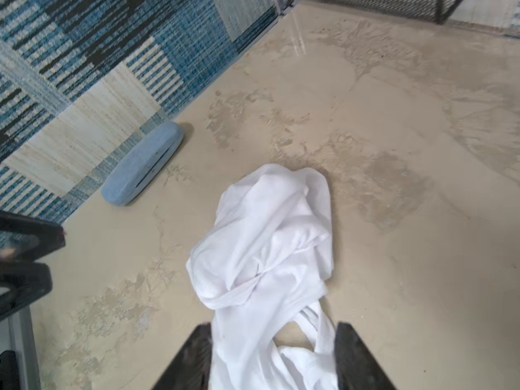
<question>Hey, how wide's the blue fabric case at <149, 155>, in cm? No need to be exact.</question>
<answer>6 cm</answer>
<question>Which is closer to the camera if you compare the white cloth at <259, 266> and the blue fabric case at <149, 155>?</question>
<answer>the white cloth</answer>
